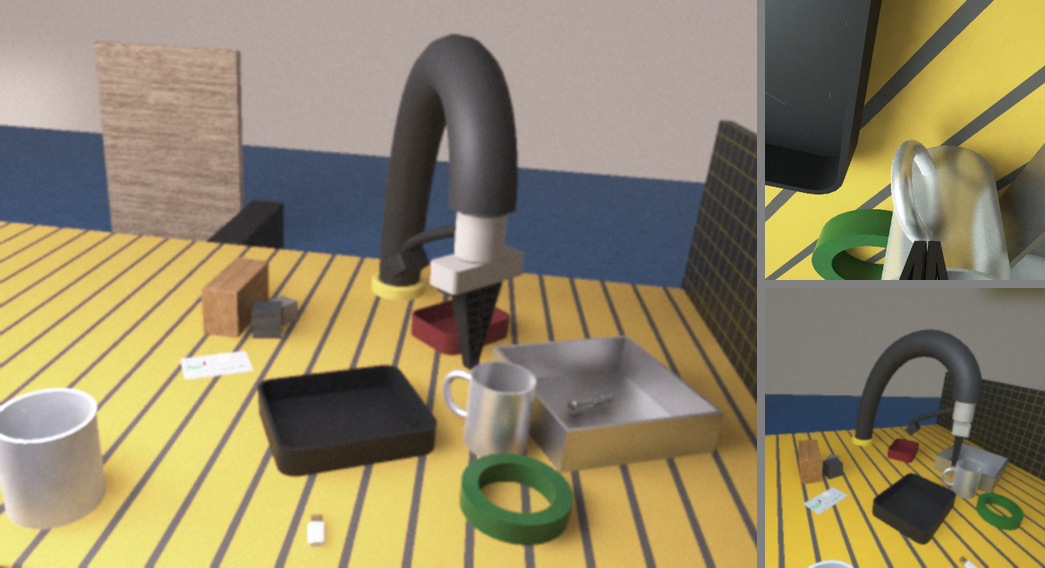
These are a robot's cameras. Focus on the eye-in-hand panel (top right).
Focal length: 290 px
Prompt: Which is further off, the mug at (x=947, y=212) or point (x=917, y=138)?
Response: point (x=917, y=138)

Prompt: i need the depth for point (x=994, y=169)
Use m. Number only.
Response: 0.205

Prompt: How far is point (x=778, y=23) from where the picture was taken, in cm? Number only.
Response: 15.3

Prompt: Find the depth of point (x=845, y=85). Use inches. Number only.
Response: 6.7

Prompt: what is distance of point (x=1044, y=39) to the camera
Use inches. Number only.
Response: 5.6

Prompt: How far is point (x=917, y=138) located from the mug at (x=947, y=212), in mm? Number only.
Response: 58

